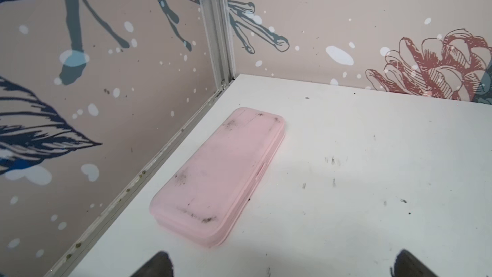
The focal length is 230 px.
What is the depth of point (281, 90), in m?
0.476
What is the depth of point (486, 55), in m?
0.427
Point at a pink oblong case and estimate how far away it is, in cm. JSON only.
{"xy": [198, 205], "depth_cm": 24.0}
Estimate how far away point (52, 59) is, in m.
0.240
